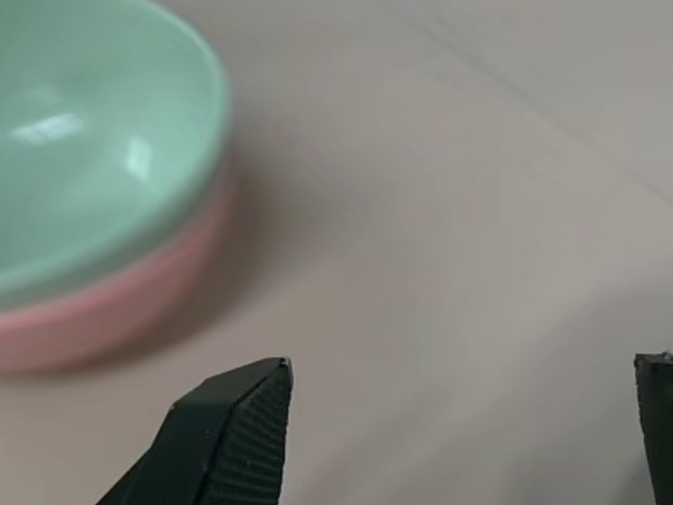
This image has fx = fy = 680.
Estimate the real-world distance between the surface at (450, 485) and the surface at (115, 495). 16cm
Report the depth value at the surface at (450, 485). 21cm
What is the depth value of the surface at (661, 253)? 29cm
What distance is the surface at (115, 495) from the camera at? 7cm
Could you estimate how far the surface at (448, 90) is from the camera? 35cm
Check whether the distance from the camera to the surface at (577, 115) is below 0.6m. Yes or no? Yes
